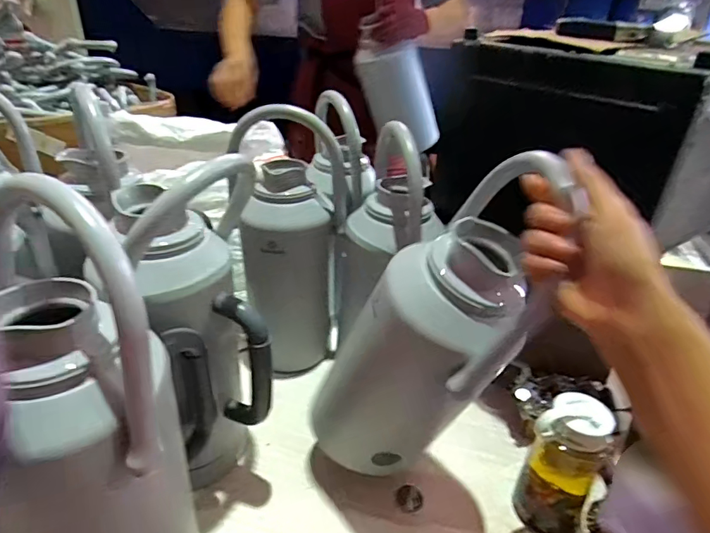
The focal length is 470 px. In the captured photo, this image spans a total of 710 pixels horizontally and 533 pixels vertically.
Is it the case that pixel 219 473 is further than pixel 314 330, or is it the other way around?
pixel 314 330

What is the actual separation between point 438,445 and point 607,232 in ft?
1.69

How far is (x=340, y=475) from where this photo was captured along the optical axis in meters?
0.68

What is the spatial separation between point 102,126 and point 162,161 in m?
0.33

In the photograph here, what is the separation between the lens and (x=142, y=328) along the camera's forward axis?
0.32 m

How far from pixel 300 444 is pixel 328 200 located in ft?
1.26

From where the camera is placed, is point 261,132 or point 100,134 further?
point 261,132

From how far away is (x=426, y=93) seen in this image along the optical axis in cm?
122.0

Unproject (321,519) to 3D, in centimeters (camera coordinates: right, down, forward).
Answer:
(-4.4, 33.2, 61.6)

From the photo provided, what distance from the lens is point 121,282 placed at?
1.003ft

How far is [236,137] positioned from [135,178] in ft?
0.52

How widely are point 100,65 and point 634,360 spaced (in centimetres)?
135.9

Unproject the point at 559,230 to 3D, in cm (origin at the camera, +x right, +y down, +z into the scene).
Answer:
(15.4, -2.7, 35.3)

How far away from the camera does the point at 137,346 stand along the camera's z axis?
319 mm

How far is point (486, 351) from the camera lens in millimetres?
422

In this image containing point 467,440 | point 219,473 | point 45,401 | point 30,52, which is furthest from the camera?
point 30,52

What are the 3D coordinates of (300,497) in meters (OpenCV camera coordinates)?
(-0.074, 0.317, 0.644)

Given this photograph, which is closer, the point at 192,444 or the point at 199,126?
the point at 192,444

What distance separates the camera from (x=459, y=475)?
2.268ft

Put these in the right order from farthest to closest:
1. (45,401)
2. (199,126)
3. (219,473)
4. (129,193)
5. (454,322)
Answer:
(199,126), (219,473), (129,193), (454,322), (45,401)

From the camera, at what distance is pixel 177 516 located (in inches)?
18.28

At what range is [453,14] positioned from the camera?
1292mm

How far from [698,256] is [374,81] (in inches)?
36.38
